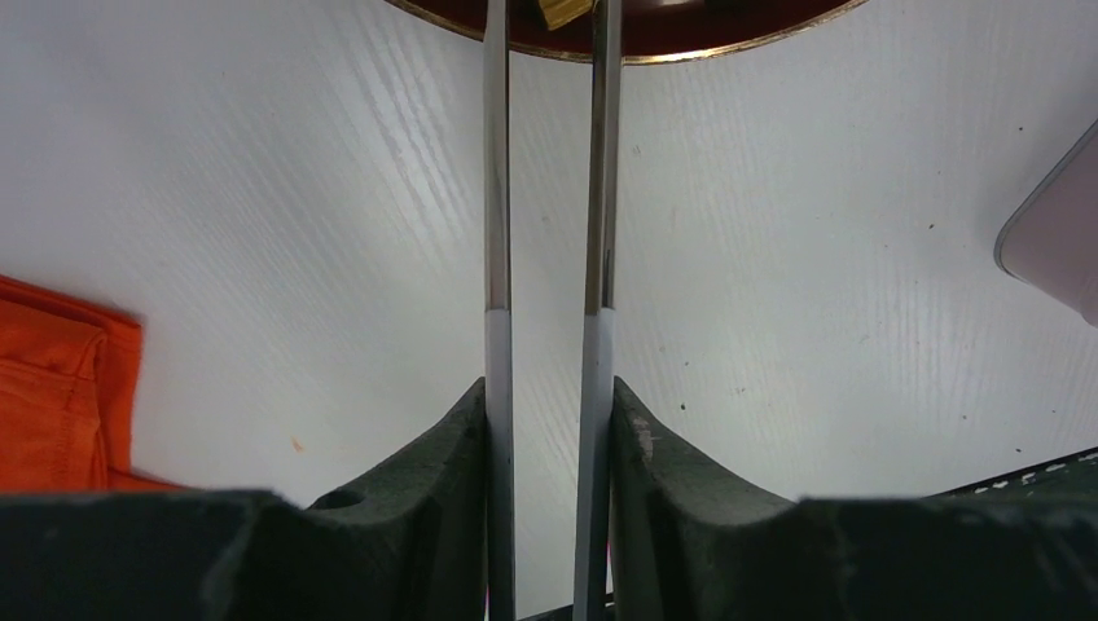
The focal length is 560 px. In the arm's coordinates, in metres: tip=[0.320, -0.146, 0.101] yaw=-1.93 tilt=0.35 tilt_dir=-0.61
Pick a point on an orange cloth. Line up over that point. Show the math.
Orange cloth: at (70, 342)
Spot straight below the gripper: (530, 244)
Gap right in the image: about -0.174 m
Gap up in the image: about -0.023 m
Image right, in the arm's axes = (cos(yaw), sin(yaw)) = (cos(-1.93), sin(-1.93)) = (-0.352, -0.936)
Image up, in the arm's axes = (-sin(yaw), cos(yaw)) = (0.936, -0.352)
Move = gap right * image right + gap up * image up = -0.174 * (-0.352, -0.936) + (-0.023) * (0.936, -0.352) = (0.040, 0.171) m
Goal = tip + move = (0.320, -0.146) + (0.040, 0.171) = (0.360, 0.025) m
Distance to move = sqrt(0.040^2 + 0.171^2) = 0.176 m
Lined up already (within 0.02 m)? 0.176 >= 0.02, so no
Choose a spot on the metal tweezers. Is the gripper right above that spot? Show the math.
Metal tweezers: at (596, 393)
Spot straight below the gripper: (530, 244)
Gap right in the image: about 0.007 m
Gap up in the image: about 0.020 m (measured in the arm's xy plane; from this camera angle, the point appears below the landing spot)
Image right, in the arm's axes = (cos(yaw), sin(yaw)) = (cos(-1.93), sin(-1.93)) = (-0.352, -0.936)
Image up, in the arm's axes = (-sin(yaw), cos(yaw)) = (0.936, -0.352)
Move = gap right * image right + gap up * image up = 0.007 * (-0.352, -0.936) + 0.020 * (0.936, -0.352) = (0.016, -0.014) m
Goal = tip + move = (0.320, -0.146) + (0.016, -0.014) = (0.336, -0.160) m
Distance to move = sqrt(0.016^2 + (-0.014)^2) = 0.021 m
Lined up (within 0.02 m)? 0.021 >= 0.02, so no
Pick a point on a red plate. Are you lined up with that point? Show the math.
Red plate: at (676, 29)
Spot straight below the gripper: (530, 244)
Gap right in the image: about 0.046 m
Gap up in the image: about 0.079 m
Image right, in the arm's axes = (cos(yaw), sin(yaw)) = (cos(-1.93), sin(-1.93)) = (-0.352, -0.936)
Image up, in the arm's axes = (-sin(yaw), cos(yaw)) = (0.936, -0.352)
Move = gap right * image right + gap up * image up = 0.046 * (-0.352, -0.936) + 0.079 * (0.936, -0.352) = (0.058, -0.071) m
Goal = tip + move = (0.320, -0.146) + (0.058, -0.071) = (0.378, -0.217) m
Distance to move = sqrt(0.058^2 + (-0.071)^2) = 0.092 m
Lined up (within 0.02 m)? 0.092 >= 0.02, so no
